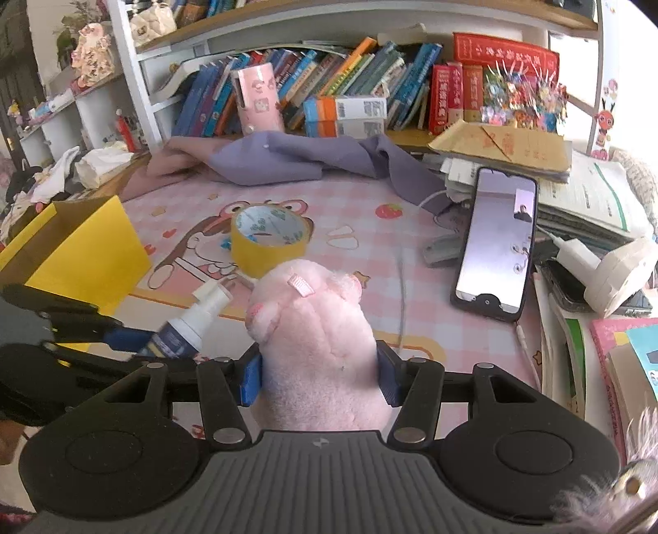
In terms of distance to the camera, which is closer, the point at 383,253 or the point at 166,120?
the point at 383,253

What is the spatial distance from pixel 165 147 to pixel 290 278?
0.617 meters

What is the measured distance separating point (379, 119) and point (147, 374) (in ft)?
1.729

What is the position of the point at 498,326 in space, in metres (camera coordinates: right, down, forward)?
(0.168, 0.049, 0.250)

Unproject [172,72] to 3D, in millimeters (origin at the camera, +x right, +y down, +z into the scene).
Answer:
(-395, -542, 627)

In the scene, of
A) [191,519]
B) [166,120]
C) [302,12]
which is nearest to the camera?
[191,519]

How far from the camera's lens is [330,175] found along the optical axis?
0.496 meters

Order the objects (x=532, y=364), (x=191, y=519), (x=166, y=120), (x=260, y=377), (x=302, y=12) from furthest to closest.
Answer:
(x=166, y=120), (x=302, y=12), (x=532, y=364), (x=260, y=377), (x=191, y=519)

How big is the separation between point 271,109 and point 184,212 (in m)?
0.251

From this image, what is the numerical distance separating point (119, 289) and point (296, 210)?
0.876 feet

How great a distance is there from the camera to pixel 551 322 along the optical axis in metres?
0.220

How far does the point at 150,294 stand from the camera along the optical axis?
1.123 feet

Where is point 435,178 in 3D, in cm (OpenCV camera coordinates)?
(17.6, -14.5, 42.5)

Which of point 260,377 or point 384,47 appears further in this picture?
point 384,47

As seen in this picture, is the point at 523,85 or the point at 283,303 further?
the point at 523,85

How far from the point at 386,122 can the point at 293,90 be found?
196 mm

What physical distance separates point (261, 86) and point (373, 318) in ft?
1.501

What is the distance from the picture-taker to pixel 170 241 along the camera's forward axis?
16.53 inches

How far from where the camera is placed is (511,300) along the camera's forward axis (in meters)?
0.248

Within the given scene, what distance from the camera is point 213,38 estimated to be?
0.642m

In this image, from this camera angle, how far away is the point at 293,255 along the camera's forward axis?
0.310m

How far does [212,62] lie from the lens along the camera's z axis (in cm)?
54.0

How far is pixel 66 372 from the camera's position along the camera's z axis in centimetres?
10.4
